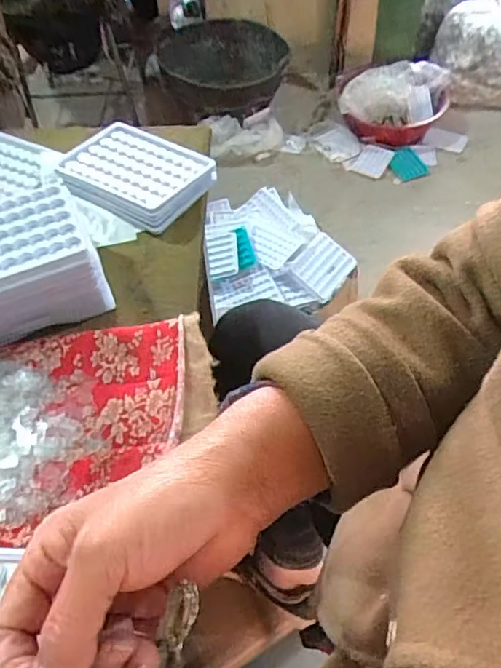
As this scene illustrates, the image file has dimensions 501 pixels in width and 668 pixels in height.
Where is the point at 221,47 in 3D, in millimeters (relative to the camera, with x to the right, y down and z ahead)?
(-103, -1032, 1972)

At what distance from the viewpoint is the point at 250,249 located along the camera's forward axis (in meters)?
0.97

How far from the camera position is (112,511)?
0.22 m

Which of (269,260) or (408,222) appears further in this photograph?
(408,222)

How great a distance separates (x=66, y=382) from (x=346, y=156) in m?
1.52

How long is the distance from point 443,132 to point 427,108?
0.423 ft

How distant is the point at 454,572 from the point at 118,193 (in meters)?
0.41

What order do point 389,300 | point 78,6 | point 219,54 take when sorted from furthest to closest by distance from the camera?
1. point 219,54
2. point 78,6
3. point 389,300

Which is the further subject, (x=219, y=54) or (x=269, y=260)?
(x=219, y=54)

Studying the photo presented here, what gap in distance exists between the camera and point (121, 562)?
207 mm

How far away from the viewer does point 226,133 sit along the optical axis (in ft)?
5.88

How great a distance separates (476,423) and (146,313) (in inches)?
11.09

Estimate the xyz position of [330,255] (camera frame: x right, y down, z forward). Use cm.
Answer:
(15.1, -14.8, 101.6)

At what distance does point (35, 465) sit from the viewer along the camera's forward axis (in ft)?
1.16

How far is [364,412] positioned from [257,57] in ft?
6.81

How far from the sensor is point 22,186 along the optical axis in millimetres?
535

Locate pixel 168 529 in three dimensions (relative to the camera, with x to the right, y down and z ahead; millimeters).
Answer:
(-33, 79, 217)

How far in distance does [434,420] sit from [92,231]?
358mm

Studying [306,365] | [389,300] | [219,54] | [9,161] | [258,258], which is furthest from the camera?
[219,54]

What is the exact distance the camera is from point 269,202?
1062mm

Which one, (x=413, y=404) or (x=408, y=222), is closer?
(x=413, y=404)

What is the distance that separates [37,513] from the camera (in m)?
0.33

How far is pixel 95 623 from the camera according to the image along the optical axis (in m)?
0.20
